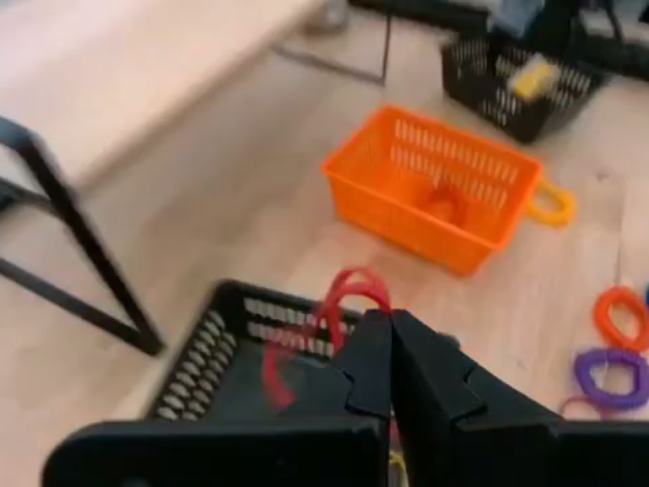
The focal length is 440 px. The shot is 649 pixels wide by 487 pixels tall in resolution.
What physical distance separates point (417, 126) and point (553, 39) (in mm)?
289

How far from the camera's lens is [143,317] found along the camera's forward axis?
0.923 ft

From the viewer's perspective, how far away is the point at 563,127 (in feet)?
1.59

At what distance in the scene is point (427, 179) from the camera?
416 millimetres

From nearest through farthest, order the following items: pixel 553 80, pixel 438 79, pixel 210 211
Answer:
pixel 210 211 < pixel 553 80 < pixel 438 79

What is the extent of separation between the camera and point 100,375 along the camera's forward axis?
29.7cm

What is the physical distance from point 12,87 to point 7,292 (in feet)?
0.55

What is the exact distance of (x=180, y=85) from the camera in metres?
0.25

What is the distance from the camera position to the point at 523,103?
1.431ft

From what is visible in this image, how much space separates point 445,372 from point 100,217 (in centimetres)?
38.4

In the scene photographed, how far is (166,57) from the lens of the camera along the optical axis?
0.882ft

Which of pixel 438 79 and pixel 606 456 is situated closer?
pixel 606 456

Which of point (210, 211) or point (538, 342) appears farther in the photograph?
point (210, 211)

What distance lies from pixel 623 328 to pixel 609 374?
0.04 meters

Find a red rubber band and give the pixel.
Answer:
[350,287]

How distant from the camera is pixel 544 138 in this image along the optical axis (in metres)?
0.47

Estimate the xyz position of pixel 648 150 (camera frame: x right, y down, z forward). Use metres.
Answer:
(0.357, -0.102, 0.463)

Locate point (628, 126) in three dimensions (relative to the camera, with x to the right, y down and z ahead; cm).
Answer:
(35.4, -13.7, 49.2)
